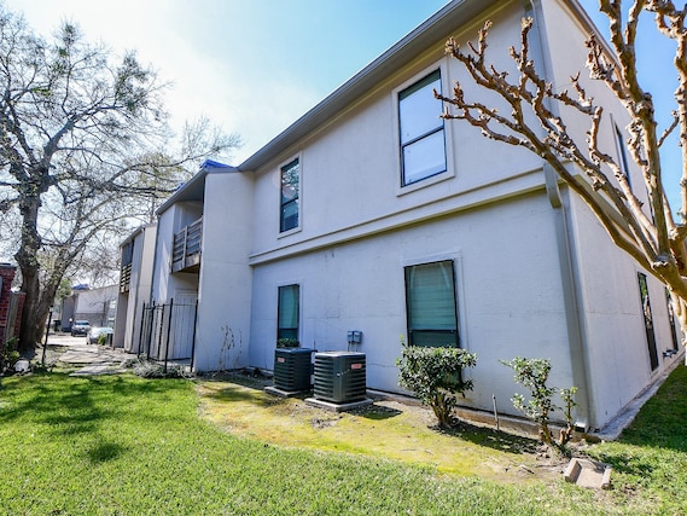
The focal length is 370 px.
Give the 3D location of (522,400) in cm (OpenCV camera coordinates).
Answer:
(206, 165, 427)

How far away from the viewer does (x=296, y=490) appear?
3.06 m

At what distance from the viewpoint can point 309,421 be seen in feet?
17.3

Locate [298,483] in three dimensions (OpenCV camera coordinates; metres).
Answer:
(-0.39, 1.96, 3.18)

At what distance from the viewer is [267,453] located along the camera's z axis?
3888mm

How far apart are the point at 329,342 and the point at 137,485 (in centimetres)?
497

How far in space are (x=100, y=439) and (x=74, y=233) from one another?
1200 cm

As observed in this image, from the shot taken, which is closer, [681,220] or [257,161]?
[681,220]

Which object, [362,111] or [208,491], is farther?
[362,111]

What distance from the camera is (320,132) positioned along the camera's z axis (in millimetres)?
8812

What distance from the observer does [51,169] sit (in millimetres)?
12491

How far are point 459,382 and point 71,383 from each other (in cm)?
814

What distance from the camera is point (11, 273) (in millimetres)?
8773

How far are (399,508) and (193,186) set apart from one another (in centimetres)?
1112

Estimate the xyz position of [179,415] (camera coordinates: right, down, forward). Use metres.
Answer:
(-2.48, 2.36, 5.48)

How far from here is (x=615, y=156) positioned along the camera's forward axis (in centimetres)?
800

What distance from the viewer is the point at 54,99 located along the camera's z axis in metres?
11.5

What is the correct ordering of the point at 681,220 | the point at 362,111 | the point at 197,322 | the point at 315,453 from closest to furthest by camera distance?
the point at 681,220 < the point at 315,453 < the point at 362,111 < the point at 197,322

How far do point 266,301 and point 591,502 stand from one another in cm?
820

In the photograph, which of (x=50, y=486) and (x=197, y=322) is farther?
(x=197, y=322)

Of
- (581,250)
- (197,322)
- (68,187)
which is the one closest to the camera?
(581,250)

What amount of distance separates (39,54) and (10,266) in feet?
21.5

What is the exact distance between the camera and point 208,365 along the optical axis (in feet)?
31.8
